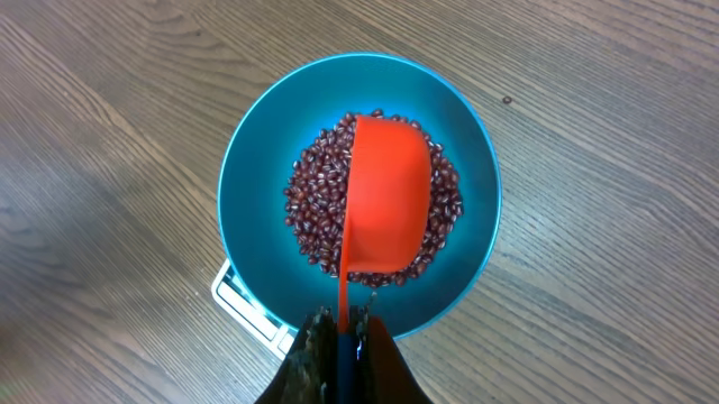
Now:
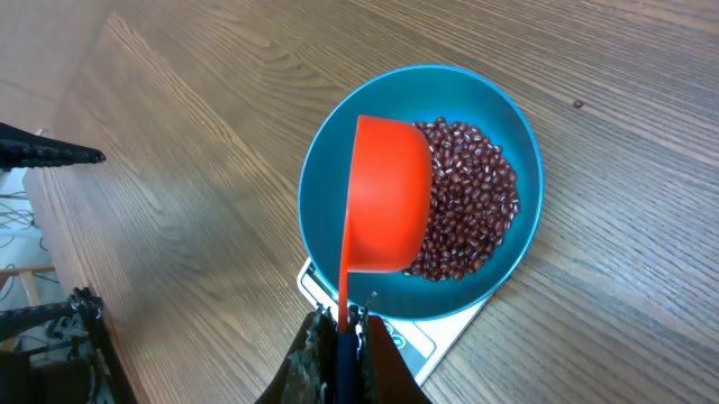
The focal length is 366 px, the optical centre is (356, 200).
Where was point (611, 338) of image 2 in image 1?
[535, 325]
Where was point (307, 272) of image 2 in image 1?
[224, 278]
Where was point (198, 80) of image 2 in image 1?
[52, 36]
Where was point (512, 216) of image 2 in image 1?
[455, 218]
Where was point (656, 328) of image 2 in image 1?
[571, 313]
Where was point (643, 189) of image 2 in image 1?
[562, 185]
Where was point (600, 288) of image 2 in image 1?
[526, 280]
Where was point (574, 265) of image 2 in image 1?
[504, 259]
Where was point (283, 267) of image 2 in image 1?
[192, 274]
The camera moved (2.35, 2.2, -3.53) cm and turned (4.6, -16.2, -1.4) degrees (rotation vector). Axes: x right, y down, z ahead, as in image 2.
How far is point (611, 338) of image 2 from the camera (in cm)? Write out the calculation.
In image 1: (535, 325)
Lens distortion: small
Without the rotation = (535, 325) rotated by (-4.6, 16.2, 1.4) degrees = (695, 398)
Disparity in x = 695 − 611 = 84 px
Pixels from centre = 695 − 356 = 339 px
Depth = (focal length × move right − pixels from centre × move ahead) ÷ disparity = (366 × 2.35 − 339 × (-3.53)) ÷ 84 = (860.1 − (-1196.67)) ÷ 84 = 2056.77 ÷ 84 = 24.5 cm
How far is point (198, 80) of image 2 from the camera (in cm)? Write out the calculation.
In image 1: (52, 36)
Lens distortion: small
Without the rotation = (52, 36) rotated by (-4.6, 16.2, 1.4) degrees = (205, 88)
Disparity in y = 88 − 80 = 8 px, too small to triangulate
Depth ≈ 53.7 cm
